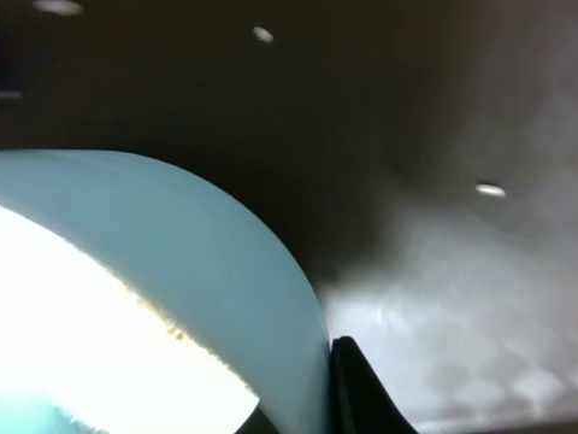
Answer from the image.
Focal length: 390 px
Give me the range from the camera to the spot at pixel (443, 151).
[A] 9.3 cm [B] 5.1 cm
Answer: A
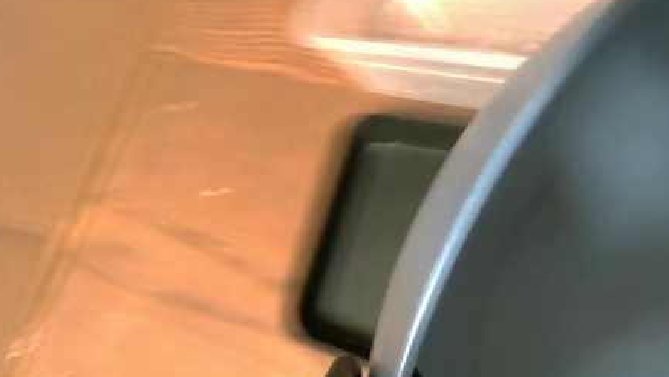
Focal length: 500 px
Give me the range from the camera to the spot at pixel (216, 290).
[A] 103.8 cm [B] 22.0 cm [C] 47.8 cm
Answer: C
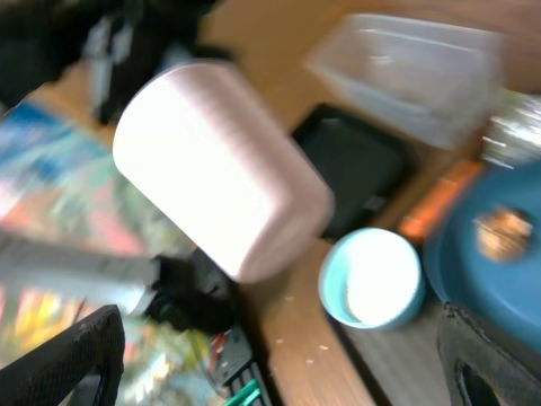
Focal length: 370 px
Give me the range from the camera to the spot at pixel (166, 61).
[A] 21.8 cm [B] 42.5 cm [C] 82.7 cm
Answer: A
